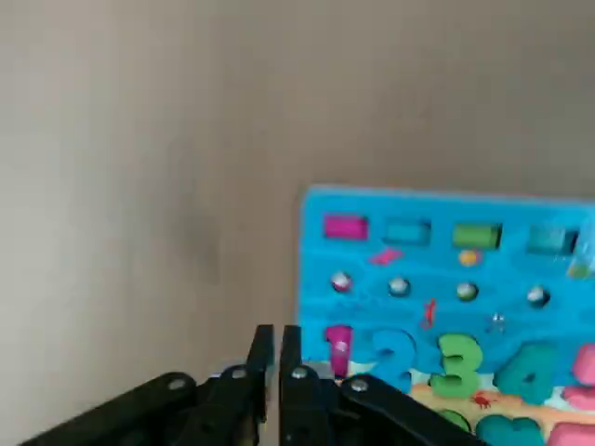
Pixel (495,34) and the toy board at pixel (445,208) sit about 8.8 cm from each other.
From where the picture was taken, pixel (495,34) is about 17.5 cm away.
The range from the camera to the toy board at pixel (445,208) is 18.9 cm.
Pixel (334,383) and pixel (83,164) differ in depth, and the closer of them is pixel (334,383).
The depth of pixel (562,412) is 21.0 cm.
